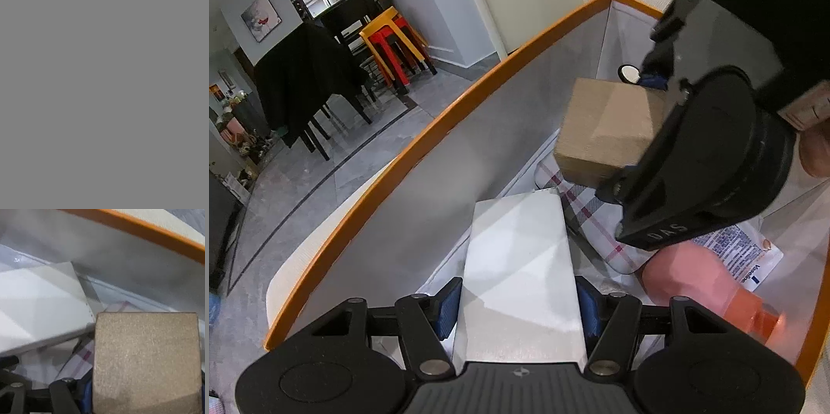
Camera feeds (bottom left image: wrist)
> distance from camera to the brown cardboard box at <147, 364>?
0.121 m.
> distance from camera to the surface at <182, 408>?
0.111 m.
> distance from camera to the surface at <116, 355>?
0.126 m.
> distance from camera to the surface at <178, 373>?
0.118 m.
